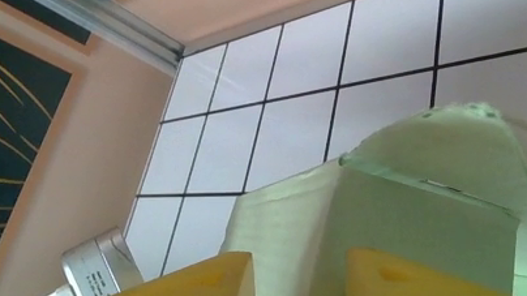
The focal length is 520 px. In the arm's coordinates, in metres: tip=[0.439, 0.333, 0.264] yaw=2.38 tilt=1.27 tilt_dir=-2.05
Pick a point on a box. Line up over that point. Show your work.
Box: pixel (419, 226)
Spot straight below the gripper: below the picture
Gap right in the picture ≈ 0.013 m
Gap up in the picture ≈ 0.014 m
Picture right, in the arm's axes = (cos(yaw), sin(yaw)) = (cos(2.38), sin(2.38)) = (-0.724, 0.690)
Picture up, in the arm's axes = (-sin(yaw), cos(yaw)) = (-0.690, -0.724)
Move = gap right × picture right + gap up × picture up = 0.013 × (-0.724, 0.690) + 0.014 × (-0.690, -0.724) = (-0.019, -0.001) m
Target = tip + move = (0.439, 0.333) + (-0.019, -0.001) = (0.420, 0.332) m
Length of the move = √((-0.019)² + (-0.001)²) = 0.019 m
Already lined up (within 0.02 m)? 0.019 < 0.02, so yes
